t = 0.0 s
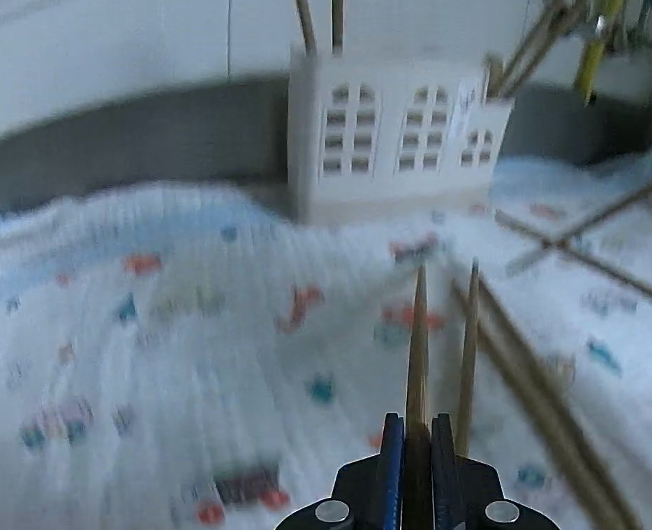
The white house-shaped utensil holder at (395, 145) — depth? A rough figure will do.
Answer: Approximately 33 centimeters
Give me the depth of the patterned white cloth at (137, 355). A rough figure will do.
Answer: Approximately 24 centimeters
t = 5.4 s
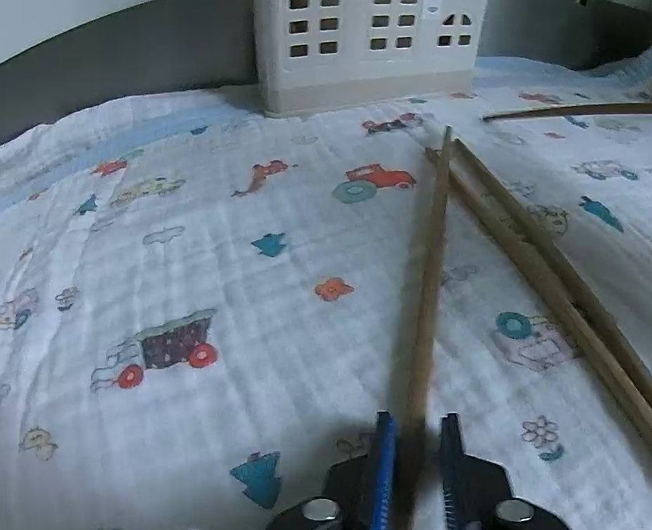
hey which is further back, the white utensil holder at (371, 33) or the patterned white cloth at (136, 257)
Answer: The white utensil holder
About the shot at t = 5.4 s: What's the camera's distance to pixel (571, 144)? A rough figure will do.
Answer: Approximately 27 centimeters
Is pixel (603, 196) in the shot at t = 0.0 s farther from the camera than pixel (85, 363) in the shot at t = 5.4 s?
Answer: Yep
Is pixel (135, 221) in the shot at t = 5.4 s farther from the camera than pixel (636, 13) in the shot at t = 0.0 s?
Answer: Nope
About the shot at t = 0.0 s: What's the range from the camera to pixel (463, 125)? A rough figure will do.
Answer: Approximately 33 centimeters
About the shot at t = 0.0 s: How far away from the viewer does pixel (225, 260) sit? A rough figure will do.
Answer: Approximately 32 centimeters
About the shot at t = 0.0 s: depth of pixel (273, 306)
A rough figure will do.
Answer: Approximately 27 centimeters
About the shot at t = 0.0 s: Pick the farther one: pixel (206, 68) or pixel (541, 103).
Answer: Pixel (541, 103)
